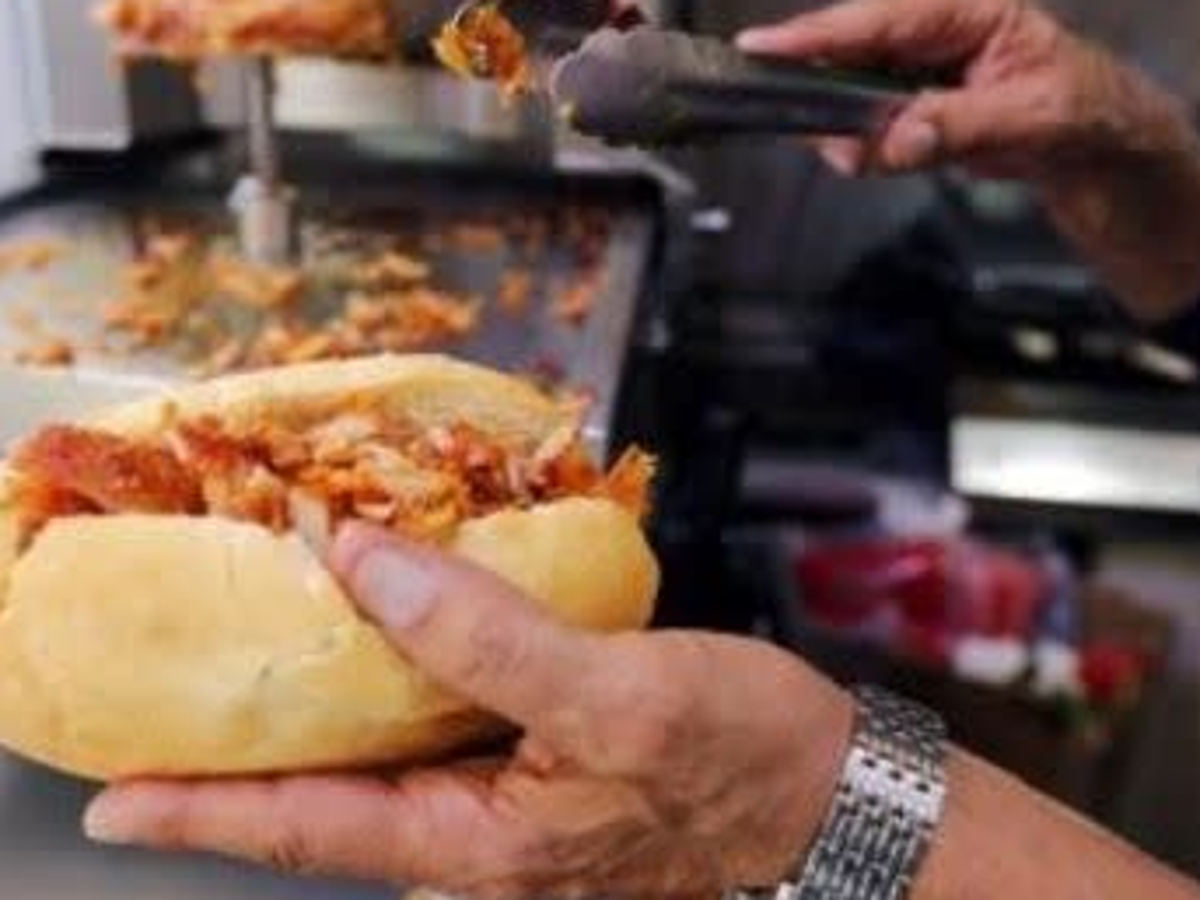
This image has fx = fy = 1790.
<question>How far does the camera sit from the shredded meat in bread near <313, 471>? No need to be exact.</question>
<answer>Looks like 42cm.</answer>
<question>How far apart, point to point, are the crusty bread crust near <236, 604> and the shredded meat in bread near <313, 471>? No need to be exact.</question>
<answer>The distance is about 4cm.</answer>
